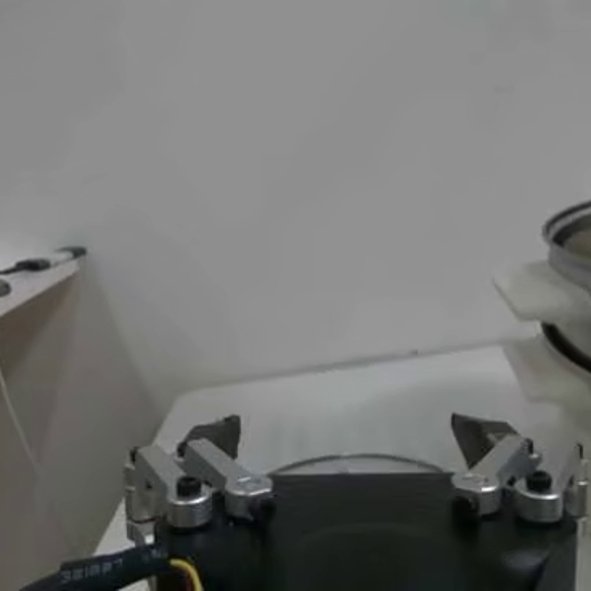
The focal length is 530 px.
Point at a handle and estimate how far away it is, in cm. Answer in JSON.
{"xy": [542, 296], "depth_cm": 33.4}
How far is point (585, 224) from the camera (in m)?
0.437
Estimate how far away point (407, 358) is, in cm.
72.1
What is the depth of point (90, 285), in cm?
71.8
